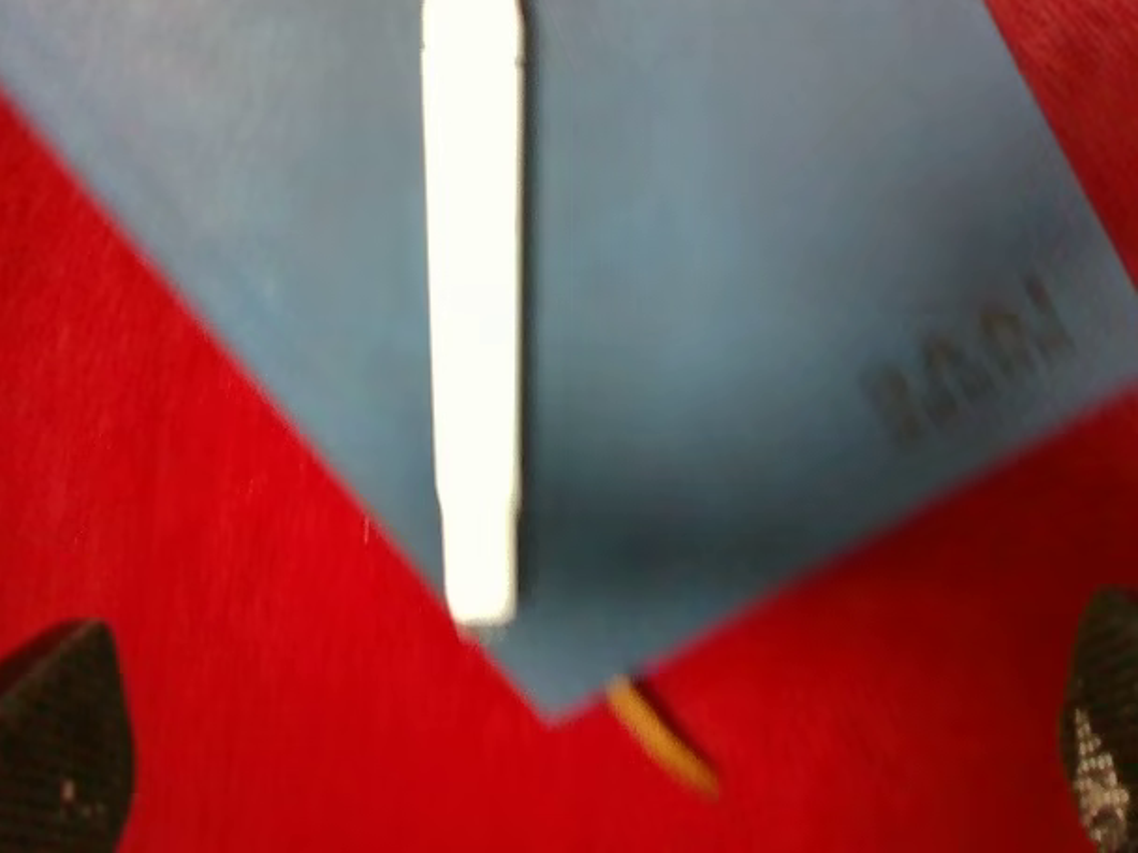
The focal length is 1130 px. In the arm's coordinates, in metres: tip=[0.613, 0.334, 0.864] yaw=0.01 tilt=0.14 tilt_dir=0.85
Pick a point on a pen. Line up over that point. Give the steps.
Pen: at (474, 330)
Spot straight below the gripper: (515, 407)
Gap right in the picture ≈ -0.008 m
Gap up in the picture ≈ 0.015 m
Picture right, in the arm's axes = (cos(yaw), sin(yaw)) = (cos(0.01), sin(0.01)) = (1.000, 0.010)
Picture up, in the arm's axes = (-sin(yaw), cos(yaw)) = (-0.010, 1.000)
Move = gap right · picture right + gap up · picture up = -0.008 · (1.000, 0.010) + 0.015 · (-0.010, 1.000) = (-0.008, 0.015) m
New position = tip + move = (0.613, 0.334) + (-0.008, 0.015) = (0.605, 0.349) m
Distance to move = √((-0.008)² + 0.015²) = 0.017 m
Lined up already (within 0.02 m)? 0.017 < 0.02, so yes
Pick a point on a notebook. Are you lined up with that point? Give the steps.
Notebook: at (764, 236)
Spot straight below the gripper: (515, 407)
Gap right in the picture ≈ 0.049 m
Gap up in the picture ≈ 0.032 m
Picture right, in the arm's axes = (cos(yaw), sin(yaw)) = (cos(0.01), sin(0.01)) = (1.000, 0.010)
Picture up, in the arm's axes = (-sin(yaw), cos(yaw)) = (-0.010, 1.000)
Move = gap right · picture right + gap up · picture up = 0.049 · (1.000, 0.010) + 0.032 · (-0.010, 1.000) = (0.049, 0.032) m
New position = tip + move = (0.613, 0.334) + (0.049, 0.032) = (0.662, 0.366) m
Distance to move = √(0.049² + 0.032²) = 0.059 m
Lined up (within 0.02 m)? 0.059 ≥ 0.02, so no
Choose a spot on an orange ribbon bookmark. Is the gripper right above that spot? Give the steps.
Orange ribbon bookmark: at (661, 737)
Spot straight below the gripper: (515, 407)
Gap right in the picture ≈ 0.034 m
Gap up in the picture ≈ -0.089 m
Picture right, in the arm's axes = (cos(yaw), sin(yaw)) = (cos(0.01), sin(0.01)) = (1.000, 0.010)
Picture up, in the arm's axes = (-sin(yaw), cos(yaw)) = (-0.010, 1.000)
Move = gap right · picture right + gap up · picture up = 0.034 · (1.000, 0.010) + (-0.089) · (-0.010, 1.000) = (0.035, -0.089) m
New position = tip + move = (0.613, 0.334) + (0.035, -0.089) = (0.648, 0.245) m
Distance to move = √(0.035² + (-0.089)²) = 0.096 m
Lined up (within 0.02 m)? 0.096 ≥ 0.02, so no
